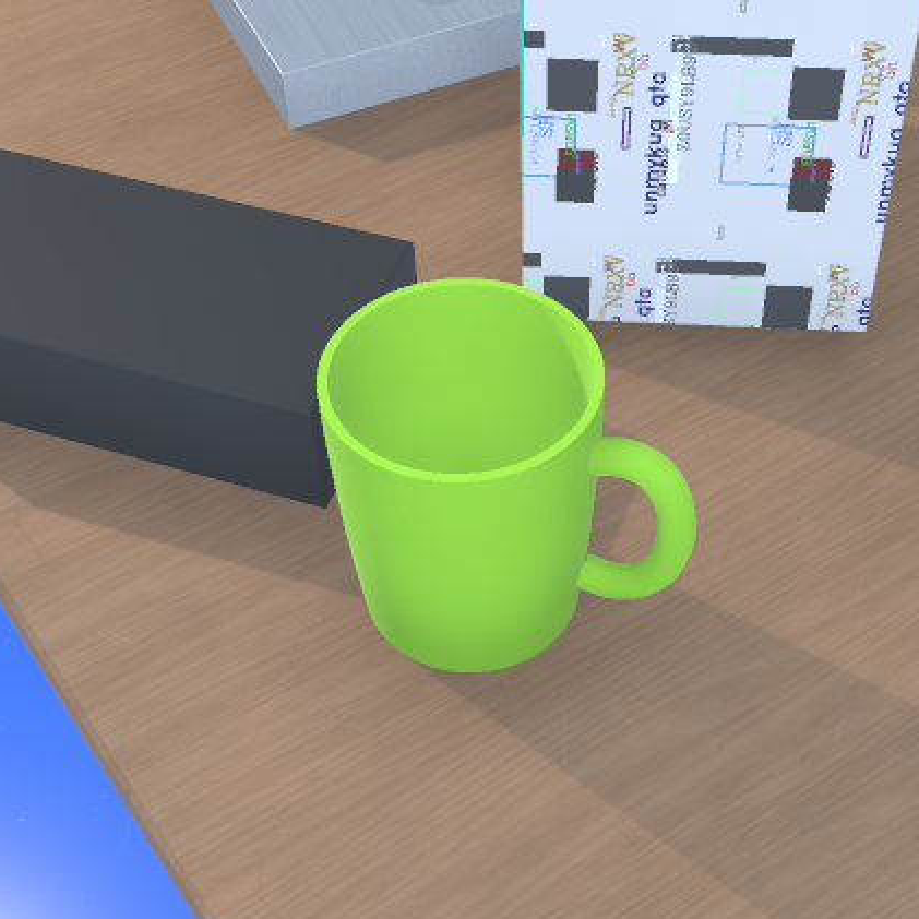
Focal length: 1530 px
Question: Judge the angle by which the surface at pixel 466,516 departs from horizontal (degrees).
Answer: 89

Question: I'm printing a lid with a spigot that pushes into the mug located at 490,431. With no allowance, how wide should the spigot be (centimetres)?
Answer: 6.6

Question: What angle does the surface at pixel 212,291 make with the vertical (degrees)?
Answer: 90

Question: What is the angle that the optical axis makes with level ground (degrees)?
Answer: 48

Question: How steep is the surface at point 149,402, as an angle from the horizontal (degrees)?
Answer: 90

